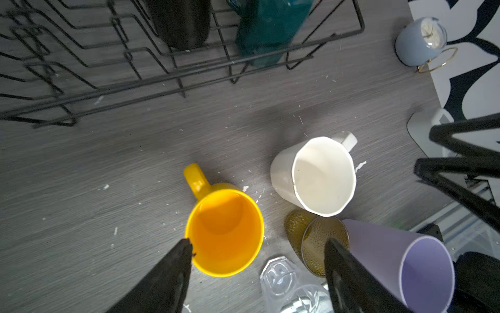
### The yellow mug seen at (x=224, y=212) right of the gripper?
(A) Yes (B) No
(B) No

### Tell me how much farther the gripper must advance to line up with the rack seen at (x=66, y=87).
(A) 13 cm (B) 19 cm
(B) 19 cm

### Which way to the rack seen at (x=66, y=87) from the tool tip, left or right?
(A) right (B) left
(B) left

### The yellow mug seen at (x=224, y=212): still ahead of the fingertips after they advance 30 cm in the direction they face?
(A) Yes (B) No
(B) No

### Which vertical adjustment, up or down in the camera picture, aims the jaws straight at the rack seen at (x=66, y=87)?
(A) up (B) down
(A) up

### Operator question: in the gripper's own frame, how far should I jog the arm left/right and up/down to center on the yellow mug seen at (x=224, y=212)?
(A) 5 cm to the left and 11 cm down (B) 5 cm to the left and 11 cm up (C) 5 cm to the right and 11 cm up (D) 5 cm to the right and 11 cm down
(A) 5 cm to the left and 11 cm down

